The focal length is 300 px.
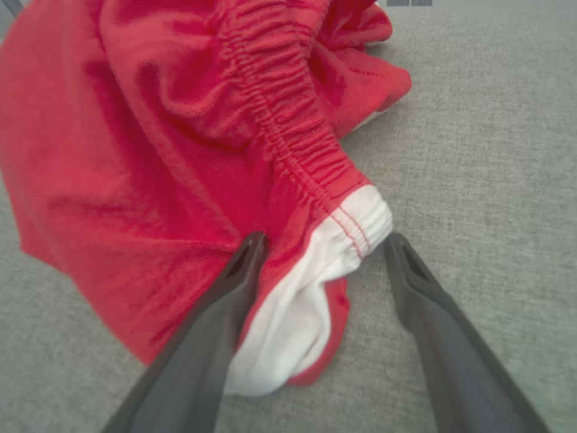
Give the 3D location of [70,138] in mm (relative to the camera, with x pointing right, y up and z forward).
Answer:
(-64, 23, 90)

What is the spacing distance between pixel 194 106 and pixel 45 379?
0.346 ft

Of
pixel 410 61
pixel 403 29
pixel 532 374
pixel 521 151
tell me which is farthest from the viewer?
pixel 403 29

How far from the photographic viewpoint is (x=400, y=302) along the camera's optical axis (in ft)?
0.275

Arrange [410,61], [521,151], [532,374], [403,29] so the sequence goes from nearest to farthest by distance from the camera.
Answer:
[532,374], [521,151], [410,61], [403,29]

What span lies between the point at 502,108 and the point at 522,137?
0.067 ft

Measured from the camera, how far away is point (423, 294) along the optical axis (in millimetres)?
76

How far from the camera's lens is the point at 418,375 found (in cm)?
7.8

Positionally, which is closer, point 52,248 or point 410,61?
point 52,248

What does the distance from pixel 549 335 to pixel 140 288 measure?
4.59 inches

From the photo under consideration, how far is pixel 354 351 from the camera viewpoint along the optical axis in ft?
0.279

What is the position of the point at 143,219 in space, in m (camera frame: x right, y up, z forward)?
(-0.043, -0.001, 0.091)

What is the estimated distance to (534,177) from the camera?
10.2 centimetres

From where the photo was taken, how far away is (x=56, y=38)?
9.3 cm

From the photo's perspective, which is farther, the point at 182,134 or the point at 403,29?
the point at 403,29

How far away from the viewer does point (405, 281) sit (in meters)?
0.082

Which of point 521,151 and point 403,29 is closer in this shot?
point 521,151

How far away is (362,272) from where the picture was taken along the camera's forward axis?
9.7cm

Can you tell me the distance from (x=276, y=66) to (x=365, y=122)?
62mm

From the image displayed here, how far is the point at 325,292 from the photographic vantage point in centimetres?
8.7

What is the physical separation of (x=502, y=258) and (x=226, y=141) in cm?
9.5

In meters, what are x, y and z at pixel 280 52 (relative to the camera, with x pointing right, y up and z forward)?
(-0.002, 0.050, 0.090)
